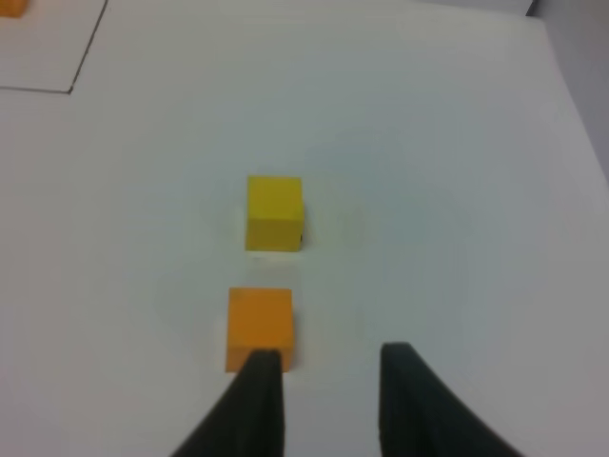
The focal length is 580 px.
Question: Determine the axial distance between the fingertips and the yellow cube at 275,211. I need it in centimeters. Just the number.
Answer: 28.0

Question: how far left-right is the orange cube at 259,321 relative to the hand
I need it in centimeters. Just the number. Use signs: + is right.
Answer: -2.5

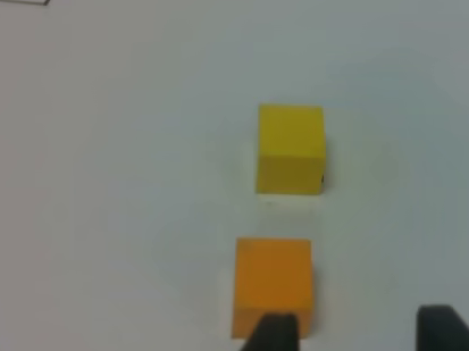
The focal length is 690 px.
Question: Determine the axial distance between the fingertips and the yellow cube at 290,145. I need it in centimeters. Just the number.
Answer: 28.1

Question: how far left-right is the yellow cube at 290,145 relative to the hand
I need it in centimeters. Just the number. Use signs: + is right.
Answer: -1.6

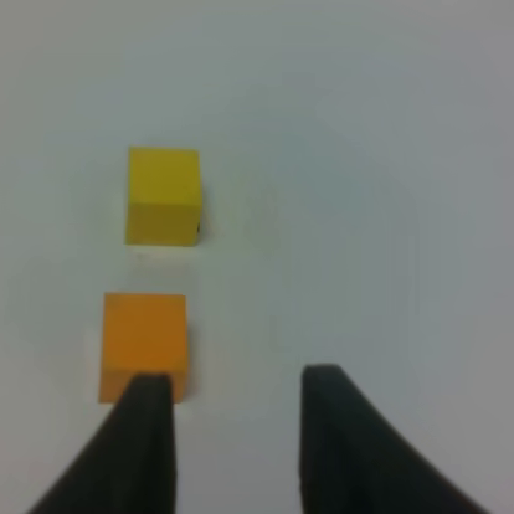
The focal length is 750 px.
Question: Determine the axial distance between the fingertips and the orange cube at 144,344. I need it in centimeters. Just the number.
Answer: 20.4

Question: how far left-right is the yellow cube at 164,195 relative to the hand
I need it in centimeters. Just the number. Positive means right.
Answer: -1.6

